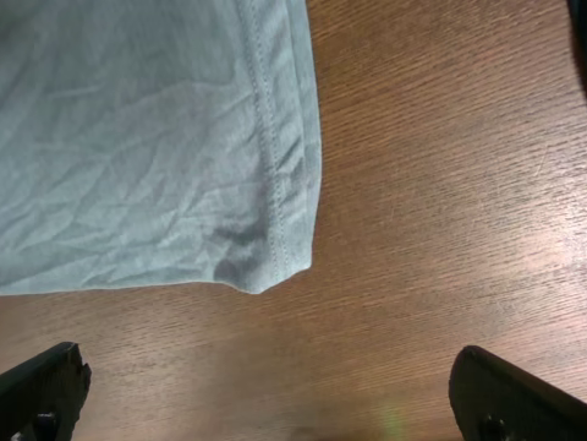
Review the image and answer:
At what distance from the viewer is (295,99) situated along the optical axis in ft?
0.62

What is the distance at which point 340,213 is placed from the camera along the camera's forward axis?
0.21 metres

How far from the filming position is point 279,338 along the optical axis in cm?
24.6

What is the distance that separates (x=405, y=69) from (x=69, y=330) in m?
0.26

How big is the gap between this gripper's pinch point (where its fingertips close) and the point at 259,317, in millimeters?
150

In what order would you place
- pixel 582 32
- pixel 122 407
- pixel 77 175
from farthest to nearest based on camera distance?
pixel 122 407 > pixel 77 175 > pixel 582 32

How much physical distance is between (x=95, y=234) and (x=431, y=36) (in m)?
0.21

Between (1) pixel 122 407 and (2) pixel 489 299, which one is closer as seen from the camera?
(2) pixel 489 299

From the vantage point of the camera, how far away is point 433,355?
238 mm

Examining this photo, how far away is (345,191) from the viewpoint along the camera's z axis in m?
0.20

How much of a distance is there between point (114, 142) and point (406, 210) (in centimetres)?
15.7

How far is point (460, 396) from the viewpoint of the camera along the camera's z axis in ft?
0.31

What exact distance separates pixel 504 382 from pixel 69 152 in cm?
22.3

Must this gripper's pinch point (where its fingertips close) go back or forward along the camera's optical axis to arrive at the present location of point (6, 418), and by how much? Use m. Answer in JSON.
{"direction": "back", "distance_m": 0.030}

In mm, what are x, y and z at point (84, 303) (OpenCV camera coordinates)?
(-138, 55, 253)

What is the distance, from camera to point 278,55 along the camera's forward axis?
0.18m

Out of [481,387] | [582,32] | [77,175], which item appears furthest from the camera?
[77,175]

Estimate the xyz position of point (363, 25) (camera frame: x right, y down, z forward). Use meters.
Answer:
(0.030, -0.085, 0.173)

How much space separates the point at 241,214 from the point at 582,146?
163 millimetres

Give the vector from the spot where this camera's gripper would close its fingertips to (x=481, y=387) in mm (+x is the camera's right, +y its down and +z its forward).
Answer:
(46, 1, -9)

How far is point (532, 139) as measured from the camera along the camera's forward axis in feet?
0.61

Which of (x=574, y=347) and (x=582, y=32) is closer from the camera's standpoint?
(x=582, y=32)

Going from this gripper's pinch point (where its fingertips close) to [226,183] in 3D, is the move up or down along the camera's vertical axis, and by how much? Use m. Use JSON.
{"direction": "up", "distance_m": 0.054}

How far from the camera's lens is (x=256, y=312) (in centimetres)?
24.0

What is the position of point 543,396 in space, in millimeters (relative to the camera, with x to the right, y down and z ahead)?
(43, 30, 70)

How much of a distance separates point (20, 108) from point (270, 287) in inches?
6.69

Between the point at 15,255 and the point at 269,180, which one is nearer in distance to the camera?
the point at 269,180
